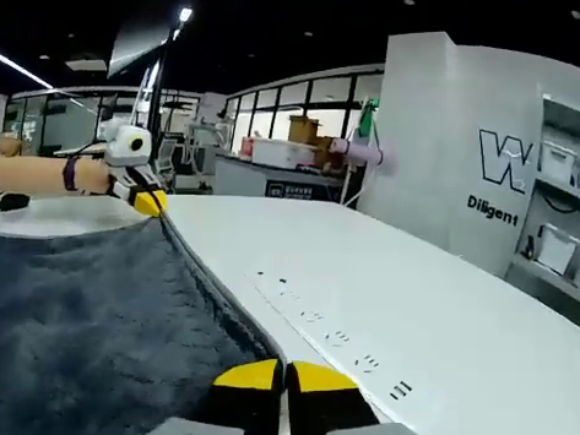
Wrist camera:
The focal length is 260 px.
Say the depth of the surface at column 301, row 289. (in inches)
I'd estimate 12.9 in.
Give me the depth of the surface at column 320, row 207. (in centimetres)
90.7 cm.
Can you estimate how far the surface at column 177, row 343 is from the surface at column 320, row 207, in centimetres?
Looks like 78.0 cm.
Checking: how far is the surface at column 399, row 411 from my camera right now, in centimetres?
Roughly 15.2 cm from the viewpoint.
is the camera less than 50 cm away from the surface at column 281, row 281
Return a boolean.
true
